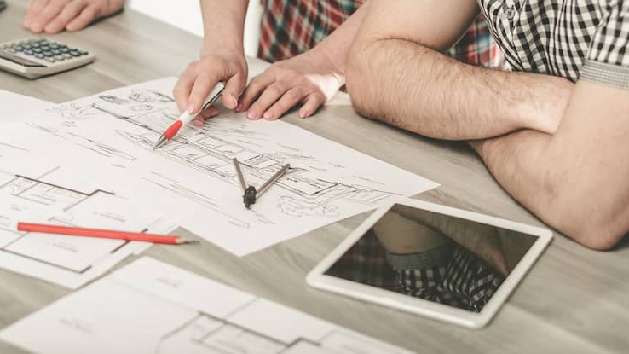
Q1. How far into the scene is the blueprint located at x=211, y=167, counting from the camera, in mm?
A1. 1313 millimeters from the camera.

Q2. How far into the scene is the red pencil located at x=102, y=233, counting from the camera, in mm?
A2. 1175 millimeters from the camera.

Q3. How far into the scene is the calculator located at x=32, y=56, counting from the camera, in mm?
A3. 1505 millimeters from the camera.

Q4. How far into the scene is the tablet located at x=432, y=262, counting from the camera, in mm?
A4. 1179 millimeters from the camera.

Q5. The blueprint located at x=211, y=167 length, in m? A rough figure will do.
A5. That's around 0.40 meters.

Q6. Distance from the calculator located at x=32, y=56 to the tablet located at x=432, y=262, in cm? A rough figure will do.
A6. Roughly 56 centimeters.

